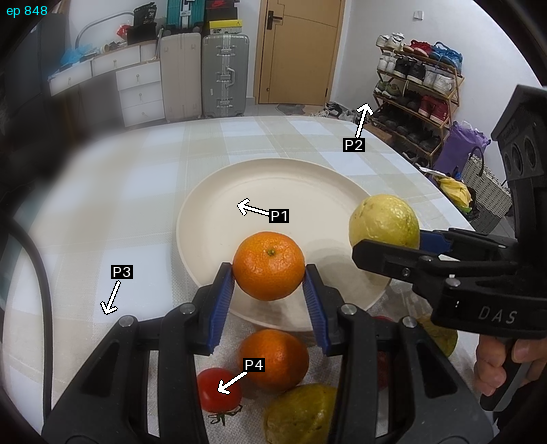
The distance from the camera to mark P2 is 87 inches.
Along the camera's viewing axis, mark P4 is 4 inches out.
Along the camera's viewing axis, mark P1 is 10 inches out.
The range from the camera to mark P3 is 5 inches.
